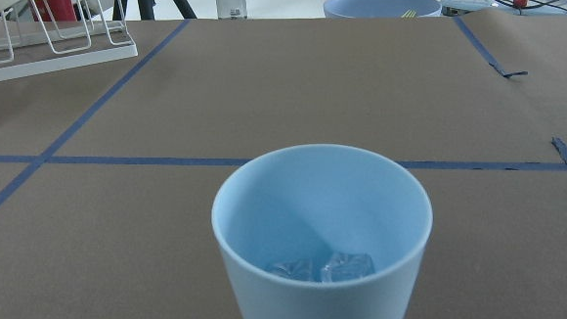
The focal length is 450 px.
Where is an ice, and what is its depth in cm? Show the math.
Location: (343, 267)
Endpoints: (322, 267), (373, 267)
Size in pixels = 373 - 322 = 51 px
Actual size ≈ 2.3 cm
Depth = focal length × actual size / size in pixels = 450 × 2.3 / 51 = 20.3 cm
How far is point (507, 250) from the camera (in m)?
0.258
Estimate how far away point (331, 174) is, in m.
0.196
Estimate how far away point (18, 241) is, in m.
0.278
